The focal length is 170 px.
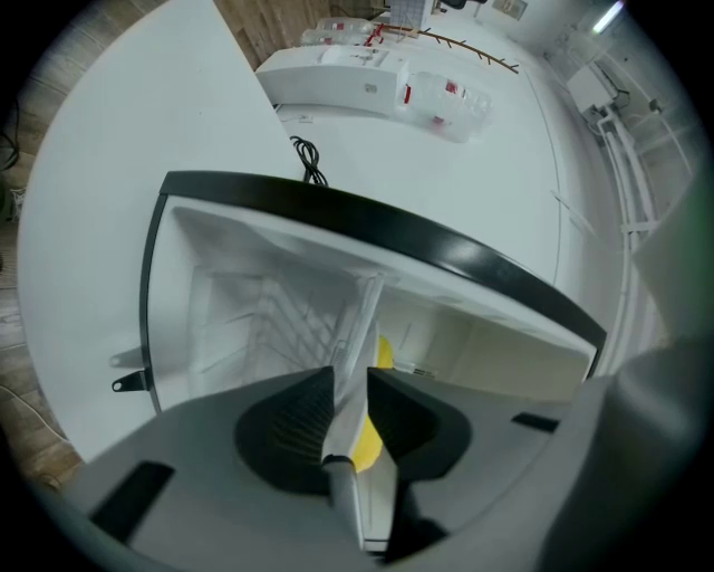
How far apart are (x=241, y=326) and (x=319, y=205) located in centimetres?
25.1

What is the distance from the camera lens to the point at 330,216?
77 mm

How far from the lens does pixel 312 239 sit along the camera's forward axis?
79 mm

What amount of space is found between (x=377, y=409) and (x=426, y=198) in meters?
0.851

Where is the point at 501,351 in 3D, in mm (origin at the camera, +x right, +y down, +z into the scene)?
(218, 99, 198)

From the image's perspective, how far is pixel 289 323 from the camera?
0.973 feet

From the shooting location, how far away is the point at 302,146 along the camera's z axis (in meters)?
0.346

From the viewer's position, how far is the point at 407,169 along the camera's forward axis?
710mm

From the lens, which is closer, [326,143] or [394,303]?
[394,303]

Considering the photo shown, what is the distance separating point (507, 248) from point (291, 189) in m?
1.035

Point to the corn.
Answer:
(367, 446)

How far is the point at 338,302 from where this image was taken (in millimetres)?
290

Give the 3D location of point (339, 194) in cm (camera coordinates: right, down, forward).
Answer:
(-0.8, -4.4, 7.6)

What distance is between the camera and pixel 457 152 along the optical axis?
0.696 metres

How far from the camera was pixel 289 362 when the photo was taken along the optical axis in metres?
0.302

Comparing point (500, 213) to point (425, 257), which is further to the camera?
point (500, 213)

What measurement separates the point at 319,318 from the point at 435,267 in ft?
0.825

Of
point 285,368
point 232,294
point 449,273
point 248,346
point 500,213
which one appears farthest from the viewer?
point 500,213

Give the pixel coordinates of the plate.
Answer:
(385, 352)
